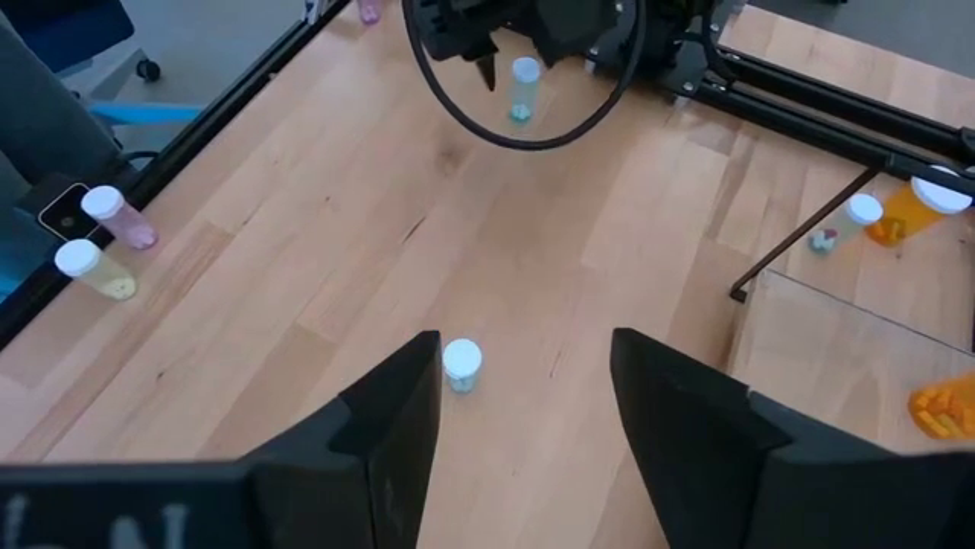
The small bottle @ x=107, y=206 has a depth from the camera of 38.1cm.
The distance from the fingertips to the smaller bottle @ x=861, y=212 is 43.0cm.
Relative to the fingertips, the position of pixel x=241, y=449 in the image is lower.
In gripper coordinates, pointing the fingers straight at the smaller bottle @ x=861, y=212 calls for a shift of 30.3cm to the right and 4.4cm down.
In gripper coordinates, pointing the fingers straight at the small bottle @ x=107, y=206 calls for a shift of 30.9cm to the left and 3.3cm down.
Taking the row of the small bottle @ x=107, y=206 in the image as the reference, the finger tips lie below it.
